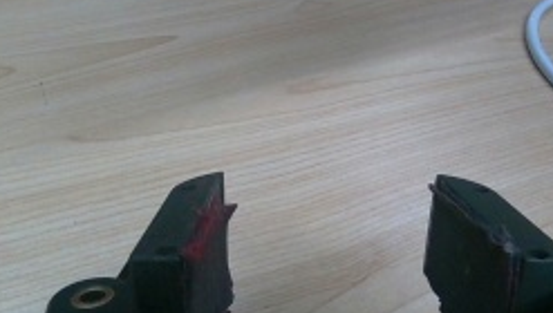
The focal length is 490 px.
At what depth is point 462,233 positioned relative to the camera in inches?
3.47

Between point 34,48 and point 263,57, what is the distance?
4.04 inches

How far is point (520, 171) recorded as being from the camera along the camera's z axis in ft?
0.628

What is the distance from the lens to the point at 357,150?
0.636 ft

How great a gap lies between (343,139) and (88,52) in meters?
0.122

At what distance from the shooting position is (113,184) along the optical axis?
17.6 centimetres

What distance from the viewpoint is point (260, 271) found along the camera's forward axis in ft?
0.510

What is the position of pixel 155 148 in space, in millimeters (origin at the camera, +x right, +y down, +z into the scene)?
(-46, -3, 188)

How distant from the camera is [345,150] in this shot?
193mm

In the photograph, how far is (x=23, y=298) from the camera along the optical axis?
14.5cm

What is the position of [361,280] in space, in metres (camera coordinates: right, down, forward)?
(0.028, 0.040, 0.155)

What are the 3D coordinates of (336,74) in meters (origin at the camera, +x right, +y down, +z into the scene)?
(0.028, -0.037, 0.225)

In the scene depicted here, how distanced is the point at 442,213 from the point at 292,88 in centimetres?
13.0

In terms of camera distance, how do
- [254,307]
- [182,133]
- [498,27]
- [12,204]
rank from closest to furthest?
[254,307] → [12,204] → [182,133] → [498,27]

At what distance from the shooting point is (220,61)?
227 millimetres

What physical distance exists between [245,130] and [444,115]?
0.086 m

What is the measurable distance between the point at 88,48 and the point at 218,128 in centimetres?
7.8

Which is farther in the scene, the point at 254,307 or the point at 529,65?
the point at 529,65

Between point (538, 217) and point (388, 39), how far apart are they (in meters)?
0.115

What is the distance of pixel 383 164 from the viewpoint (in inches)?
7.47

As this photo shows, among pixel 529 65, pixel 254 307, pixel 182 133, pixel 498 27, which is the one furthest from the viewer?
pixel 498 27

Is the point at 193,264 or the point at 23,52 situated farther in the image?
the point at 23,52
